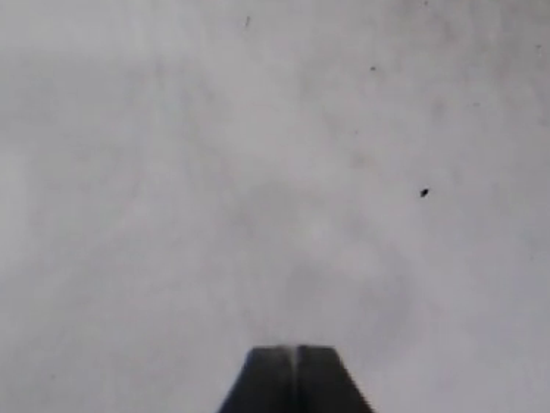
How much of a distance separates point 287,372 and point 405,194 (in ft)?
0.627

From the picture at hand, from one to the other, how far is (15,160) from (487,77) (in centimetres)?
19.8

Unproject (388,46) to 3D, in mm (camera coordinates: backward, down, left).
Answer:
(-304, -68, -48)

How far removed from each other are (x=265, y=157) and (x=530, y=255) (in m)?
0.117

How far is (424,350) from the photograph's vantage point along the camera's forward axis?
0.887ft

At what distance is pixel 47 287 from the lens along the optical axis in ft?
0.783

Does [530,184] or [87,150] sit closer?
[87,150]

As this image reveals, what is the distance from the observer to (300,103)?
11.21 inches

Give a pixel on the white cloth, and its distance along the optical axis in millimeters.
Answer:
(112,96), 263 millimeters

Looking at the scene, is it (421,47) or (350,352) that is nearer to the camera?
(350,352)

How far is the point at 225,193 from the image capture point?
26.5cm

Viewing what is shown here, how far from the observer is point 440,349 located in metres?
0.273

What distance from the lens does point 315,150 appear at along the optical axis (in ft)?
0.921

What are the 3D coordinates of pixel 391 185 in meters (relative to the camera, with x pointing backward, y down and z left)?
(-0.286, -0.008, -0.047)

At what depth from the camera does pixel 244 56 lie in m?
0.283

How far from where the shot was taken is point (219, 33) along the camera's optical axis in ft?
0.928

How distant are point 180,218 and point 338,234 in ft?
0.200
